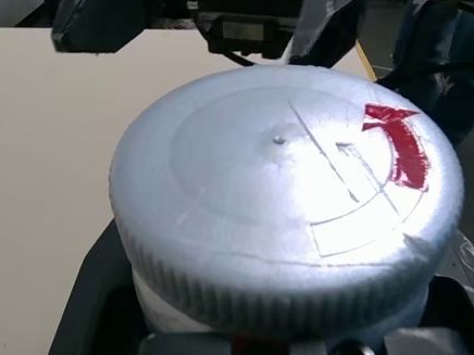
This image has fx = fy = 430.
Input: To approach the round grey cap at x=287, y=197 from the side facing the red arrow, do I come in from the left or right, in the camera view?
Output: Right.
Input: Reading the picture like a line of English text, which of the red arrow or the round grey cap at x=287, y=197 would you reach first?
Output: The round grey cap.
